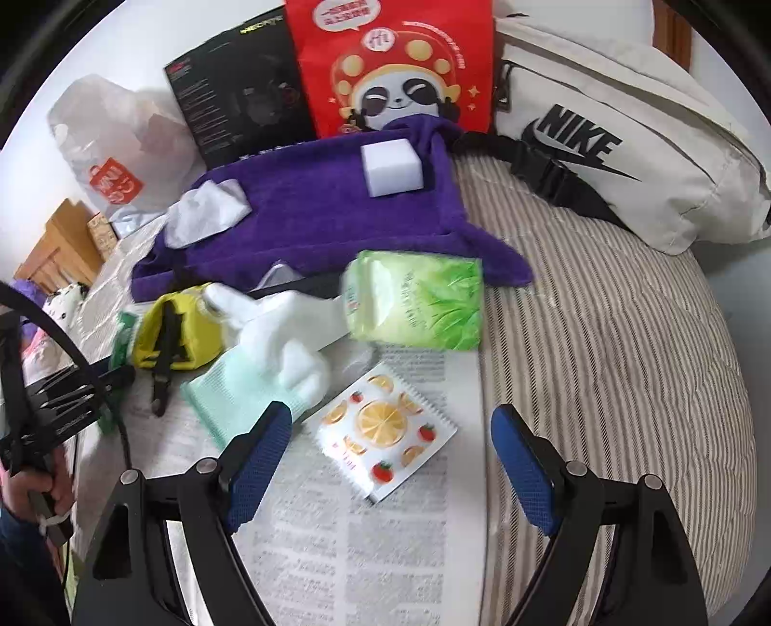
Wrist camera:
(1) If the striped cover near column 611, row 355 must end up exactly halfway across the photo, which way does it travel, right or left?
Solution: left
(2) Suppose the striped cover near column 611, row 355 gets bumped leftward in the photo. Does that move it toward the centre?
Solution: yes
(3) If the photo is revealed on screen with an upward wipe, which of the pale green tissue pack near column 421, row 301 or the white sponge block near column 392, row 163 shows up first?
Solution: the pale green tissue pack
